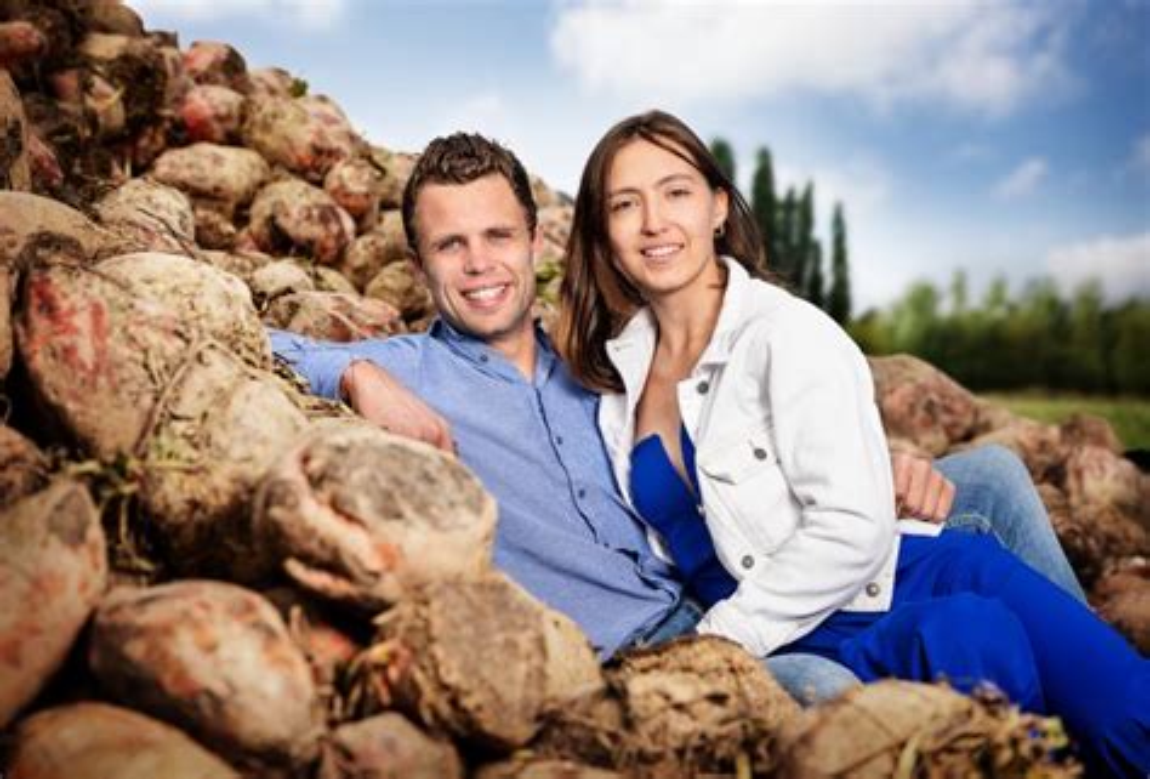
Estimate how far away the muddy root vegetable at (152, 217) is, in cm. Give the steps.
Edge pixels: (94, 205), (195, 239)
Physical span: about 38.4 cm
Apparent span = sqrt((195 - 94)^2 + (239 - 205)^2) = 107 px
Focal length: about 1010 px
Distance = focal length * physical span / apparent span = 1010 * 38.4 / 107 = 362.5 cm
